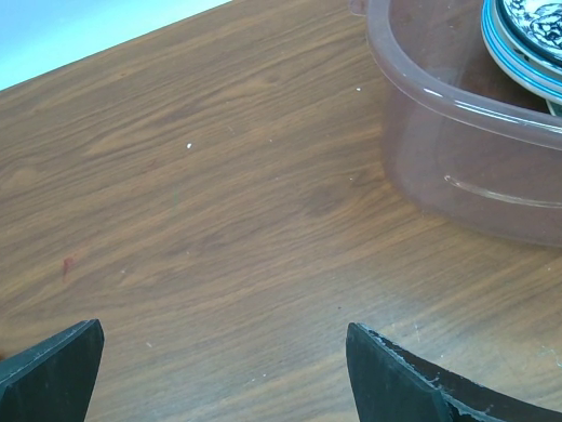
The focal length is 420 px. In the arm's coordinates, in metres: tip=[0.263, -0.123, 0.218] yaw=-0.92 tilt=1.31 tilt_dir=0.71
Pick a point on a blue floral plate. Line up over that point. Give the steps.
Blue floral plate: pixel (549, 27)
Going straight down, the gripper lands at: (281, 408)
Gap right in the picture ≈ 0.246 m
Gap up in the picture ≈ 0.292 m
Picture right, in the arm's axes = (cos(yaw), sin(yaw)) = (cos(-0.92), sin(-0.92)) = (0.606, -0.796)
Picture up, in the arm's axes = (-sin(yaw), cos(yaw)) = (0.796, 0.606)
Move = gap right * picture right + gap up * picture up = 0.246 * (0.606, -0.796) + 0.292 * (0.796, 0.606) = (0.382, -0.019) m
Goal = tip + move = (0.263, -0.123) + (0.382, -0.019) = (0.645, -0.142) m
Distance to move = sqrt(0.382^2 + (-0.019)^2) = 0.382 m
Lined up already (within 0.02 m)? 0.382 >= 0.02, so no
